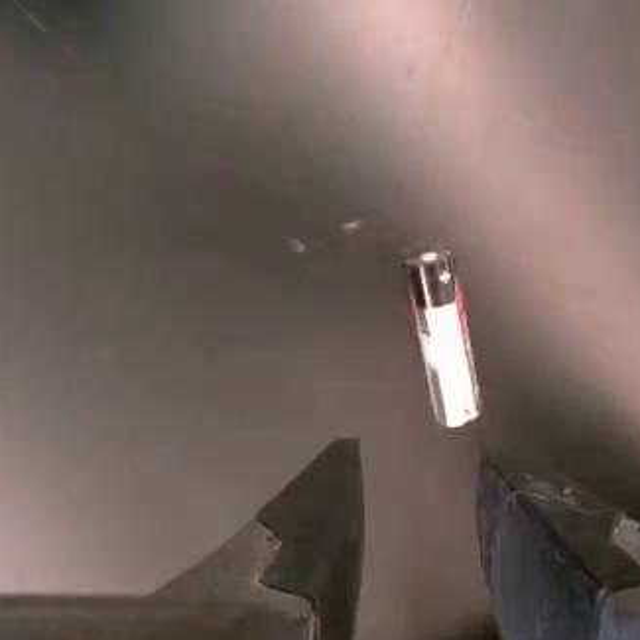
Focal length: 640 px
The gap from the gripper tips to the black-and-copper battery @ (430, 266) is around 3.7 in.
